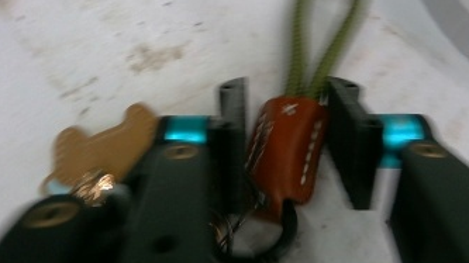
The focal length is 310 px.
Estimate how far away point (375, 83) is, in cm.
11.9
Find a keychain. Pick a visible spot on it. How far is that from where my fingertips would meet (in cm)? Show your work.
Where the fingertips would meet: at (285, 138), depth ≈ 11.2 cm
Keychain: at (288, 137), depth ≈ 9.4 cm
Forward = object depth - fingertip depth = 9.4 - 11.2 = -1.8 cm
Right of the fingertips ≈ -0.1 cm
Down from the fingertips ≈ -0.1 cm
Straight-line distance = sqrt(forward^2 + right^2 + down^2) = sqrt((-1.8)^2 + (-0.1)^2 + (-0.1)^2) = 1.8 cm
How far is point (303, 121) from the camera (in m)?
0.090
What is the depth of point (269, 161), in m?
0.090
